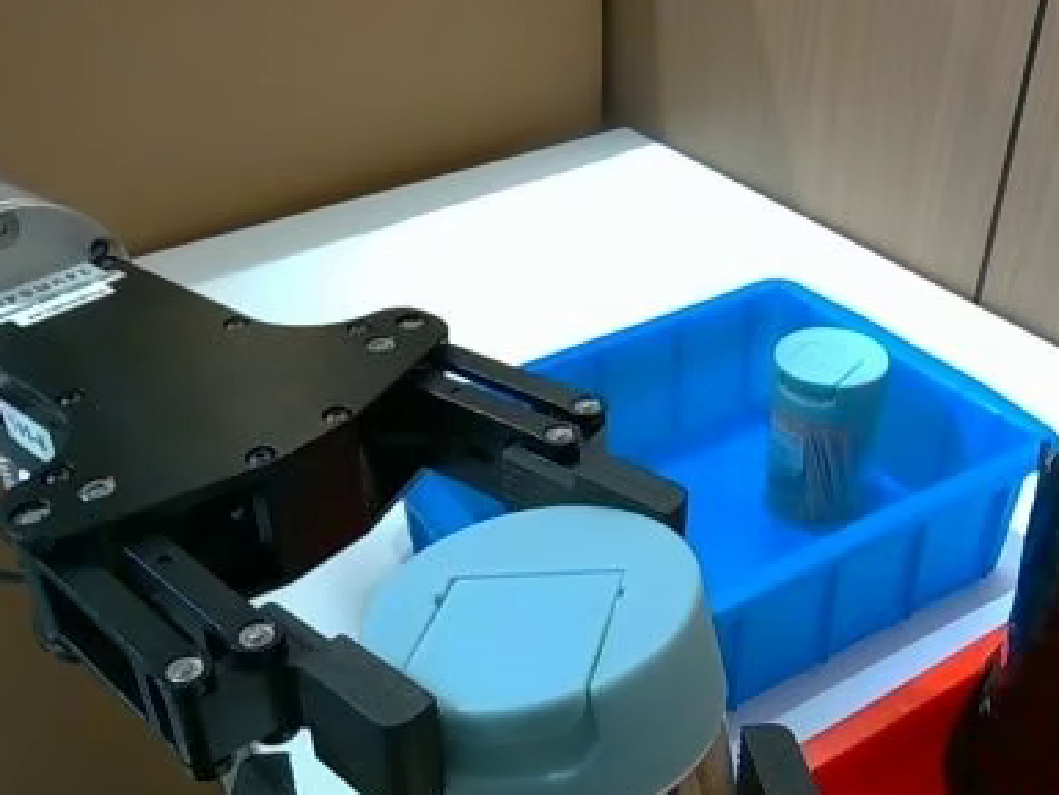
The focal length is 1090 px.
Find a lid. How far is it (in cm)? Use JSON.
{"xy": [559, 636], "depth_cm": 13.8}
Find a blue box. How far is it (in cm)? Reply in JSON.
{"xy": [799, 590], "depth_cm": 39.7}
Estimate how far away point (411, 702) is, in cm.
12.9
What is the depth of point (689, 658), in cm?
13.8
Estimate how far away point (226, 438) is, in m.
0.173
